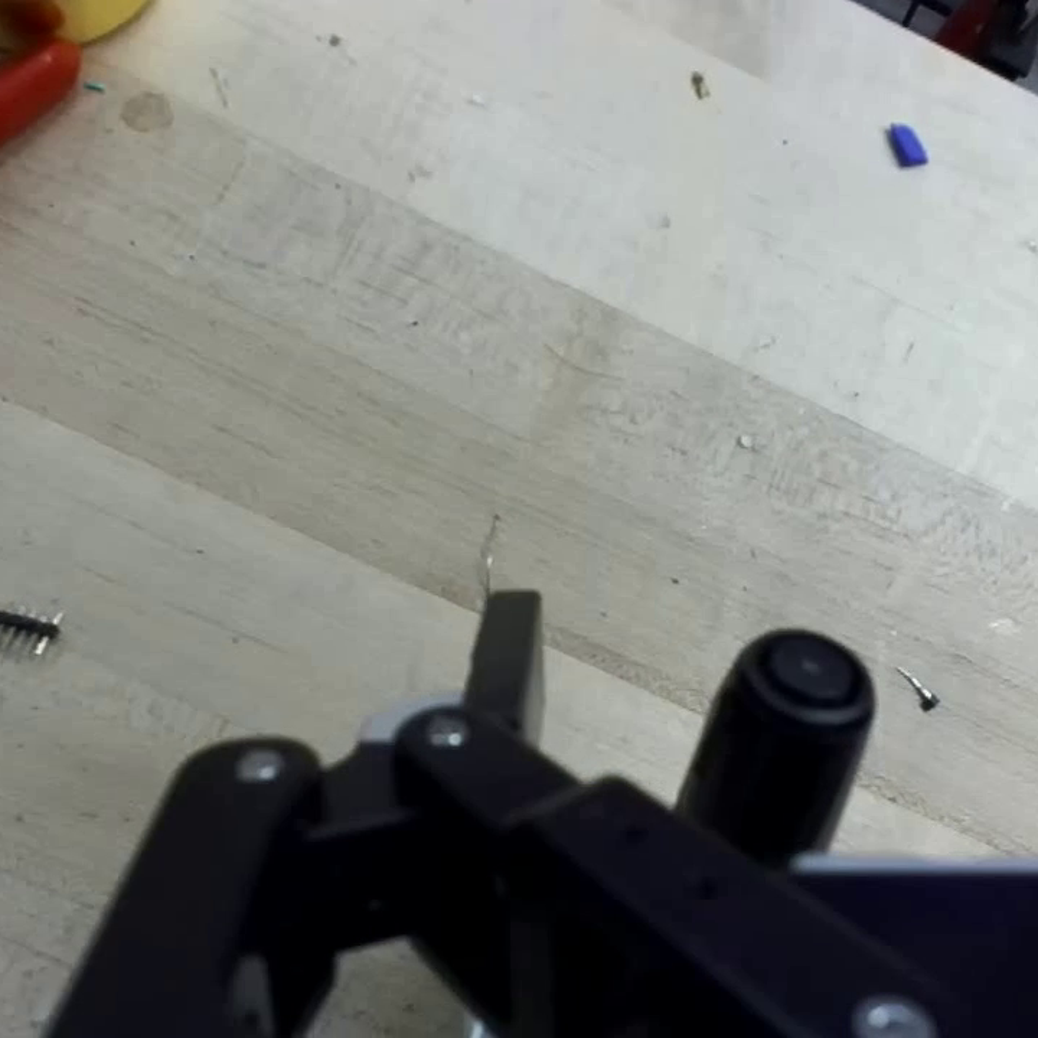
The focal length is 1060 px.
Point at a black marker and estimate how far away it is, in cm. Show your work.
Location: (780, 751)
Edge pixels: (706, 716), (857, 774)
Apparent span = √((857 − 706)² + (774 − 716)²) = 162 px
Physical span ≈ 2.0 cm
Distance from the camera = focal length × physical span ÷ apparent span = 1060 × 2.0 ÷ 162 = 13.1 cm
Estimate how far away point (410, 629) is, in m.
0.253
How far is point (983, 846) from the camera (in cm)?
26.7
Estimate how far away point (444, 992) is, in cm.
23.2
